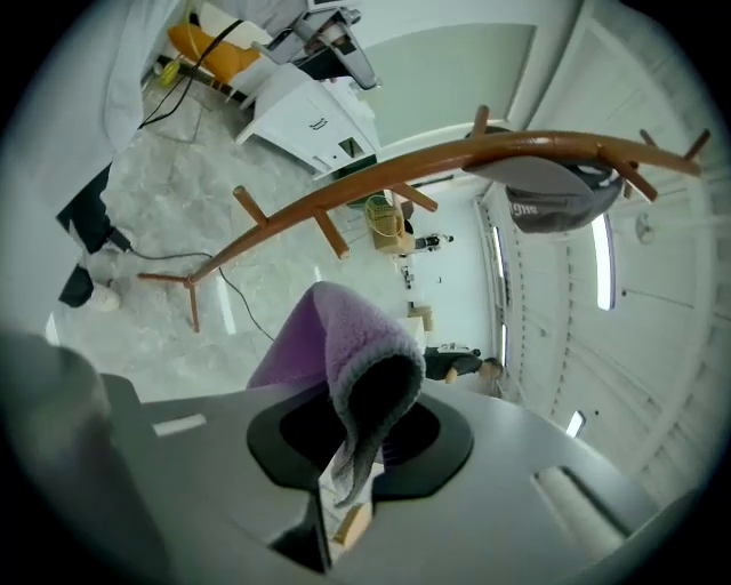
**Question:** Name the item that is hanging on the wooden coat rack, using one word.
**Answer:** Cap

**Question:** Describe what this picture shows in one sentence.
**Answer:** A fisheye view of a large white room with a marbled floor shows a gripper holding a fuzzy purple and grey cloth, with a wooden coat rack holding a cap just beyond it.

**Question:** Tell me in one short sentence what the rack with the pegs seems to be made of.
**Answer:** It seems to be made of brown wood.

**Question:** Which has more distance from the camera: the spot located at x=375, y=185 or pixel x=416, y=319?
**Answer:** pixel x=416, y=319

